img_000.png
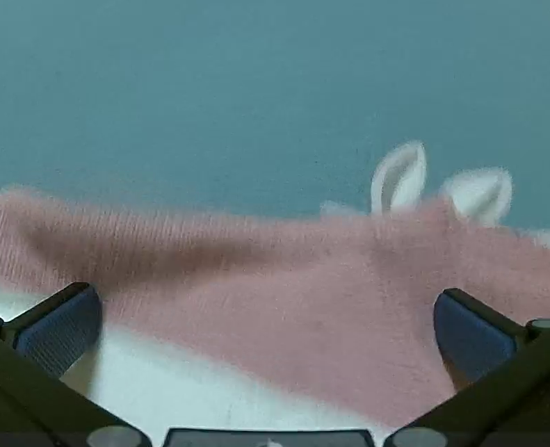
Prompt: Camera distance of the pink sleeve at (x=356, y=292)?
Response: ~0.149 m.

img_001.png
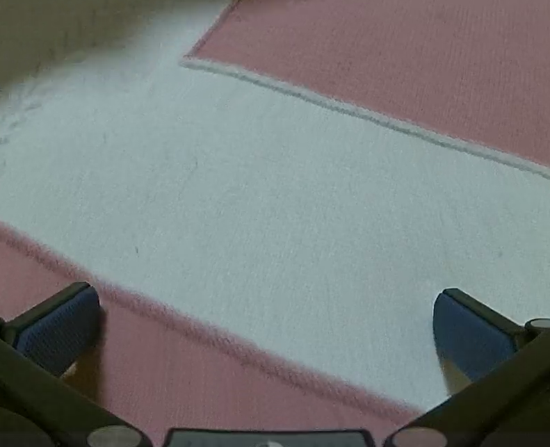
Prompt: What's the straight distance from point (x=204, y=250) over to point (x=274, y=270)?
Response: ~0.023 m.

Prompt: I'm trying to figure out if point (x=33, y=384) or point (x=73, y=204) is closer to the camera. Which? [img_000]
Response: Point (x=33, y=384).

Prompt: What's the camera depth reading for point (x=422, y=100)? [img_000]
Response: ~0.207 m.

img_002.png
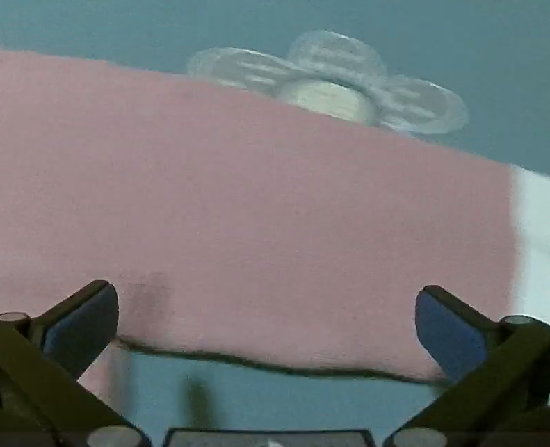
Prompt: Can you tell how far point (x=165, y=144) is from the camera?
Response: ~0.257 m.

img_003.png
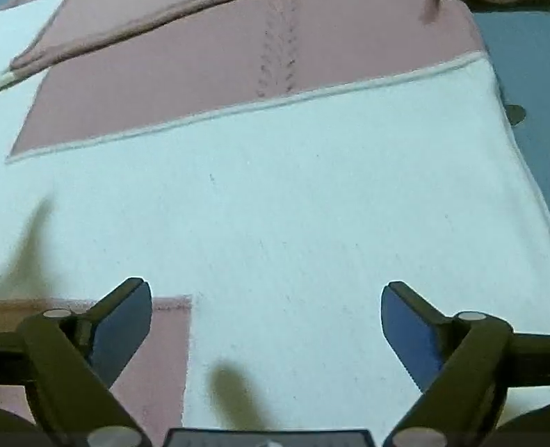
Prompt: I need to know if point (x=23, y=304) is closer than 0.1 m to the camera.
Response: No.

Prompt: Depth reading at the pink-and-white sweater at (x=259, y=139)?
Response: ~0.247 m.

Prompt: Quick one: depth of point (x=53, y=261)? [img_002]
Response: ~0.218 m.

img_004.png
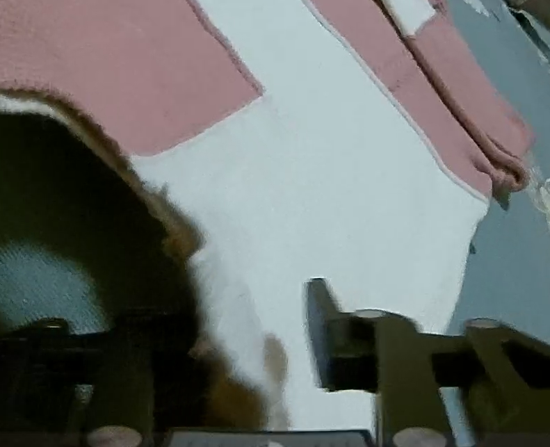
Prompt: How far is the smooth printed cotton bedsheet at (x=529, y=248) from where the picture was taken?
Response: ~0.384 m.

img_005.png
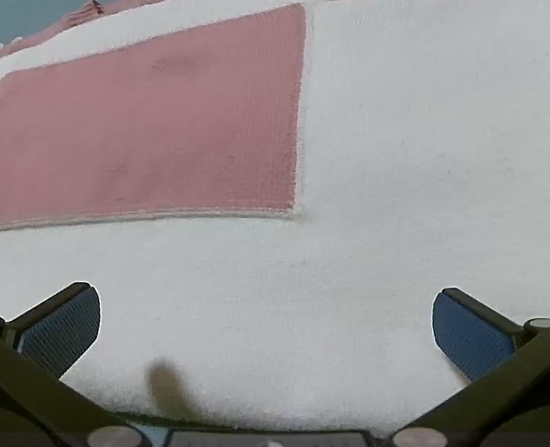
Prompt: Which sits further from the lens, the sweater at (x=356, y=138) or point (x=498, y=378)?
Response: The sweater at (x=356, y=138).

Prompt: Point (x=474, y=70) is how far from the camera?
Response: ~0.200 m.

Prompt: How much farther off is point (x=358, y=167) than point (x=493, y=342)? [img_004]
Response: ~0.177 m.

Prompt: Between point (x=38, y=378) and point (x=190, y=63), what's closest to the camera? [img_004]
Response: Point (x=38, y=378).

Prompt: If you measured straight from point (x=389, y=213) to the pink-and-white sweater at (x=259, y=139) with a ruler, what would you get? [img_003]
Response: ~0.077 m.

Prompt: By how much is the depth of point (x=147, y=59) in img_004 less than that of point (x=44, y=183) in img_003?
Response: 0.072 m.

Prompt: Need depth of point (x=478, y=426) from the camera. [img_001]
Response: ~0.065 m.

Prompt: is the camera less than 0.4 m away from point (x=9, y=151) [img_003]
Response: Yes.

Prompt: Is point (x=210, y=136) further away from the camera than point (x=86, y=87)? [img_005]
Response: No.

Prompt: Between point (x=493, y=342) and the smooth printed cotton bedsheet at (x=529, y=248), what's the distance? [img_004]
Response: ~0.343 m.

